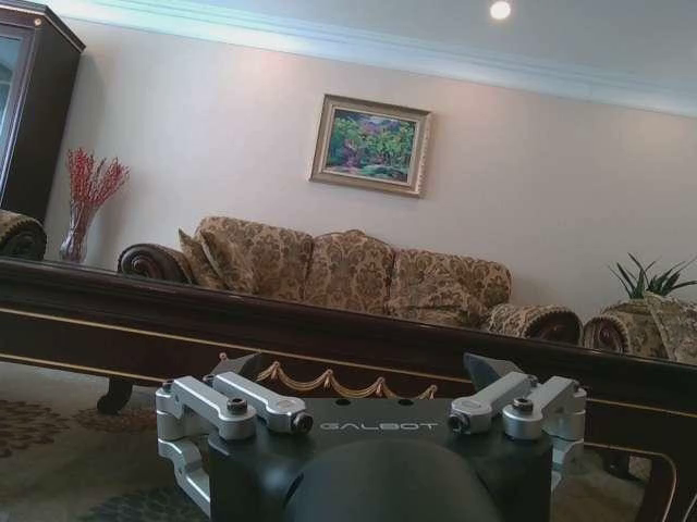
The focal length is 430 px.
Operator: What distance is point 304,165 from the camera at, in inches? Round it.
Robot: 119 inches
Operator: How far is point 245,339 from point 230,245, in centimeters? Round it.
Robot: 143 centimeters
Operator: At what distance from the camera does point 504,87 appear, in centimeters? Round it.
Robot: 311 centimeters
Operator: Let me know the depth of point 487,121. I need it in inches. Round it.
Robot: 121 inches
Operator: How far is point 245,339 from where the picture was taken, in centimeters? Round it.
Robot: 87 centimeters
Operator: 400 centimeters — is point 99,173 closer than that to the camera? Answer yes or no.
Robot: yes
